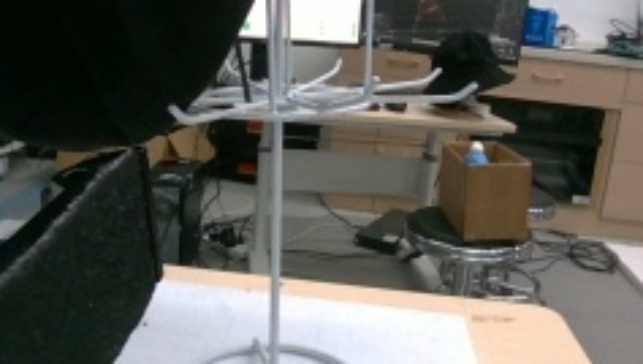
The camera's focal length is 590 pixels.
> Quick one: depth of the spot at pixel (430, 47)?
196.3 centimetres from the camera.
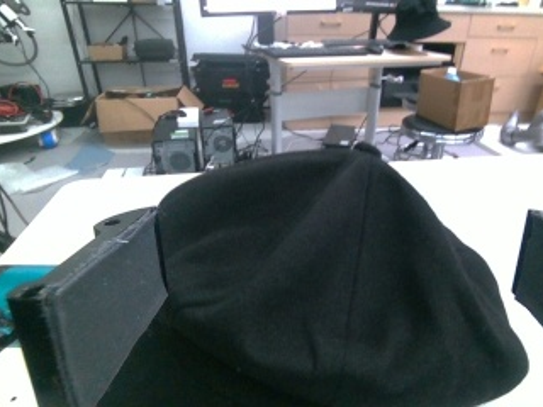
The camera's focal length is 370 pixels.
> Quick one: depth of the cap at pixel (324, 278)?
18.5 centimetres from the camera.
